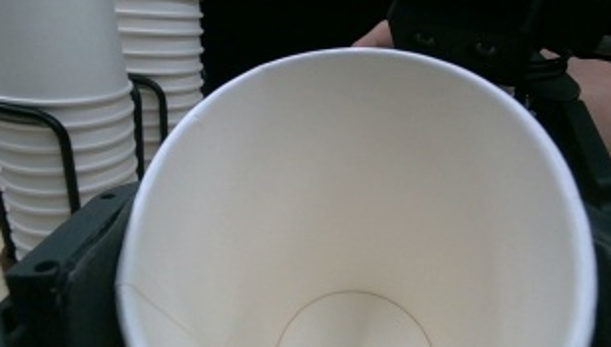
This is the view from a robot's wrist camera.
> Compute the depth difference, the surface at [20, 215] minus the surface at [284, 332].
approx. 12.6 centimetres
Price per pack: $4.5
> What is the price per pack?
The price per pack is $4.5.
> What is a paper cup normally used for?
It is normally used for holding drinks.
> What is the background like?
The background is mostly dark, with stacked white items in a black wire rack on the left.
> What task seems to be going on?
A gripper seems to be holding or picking up a white paper cup.
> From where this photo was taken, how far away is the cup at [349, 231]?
approx. 12.9 centimetres
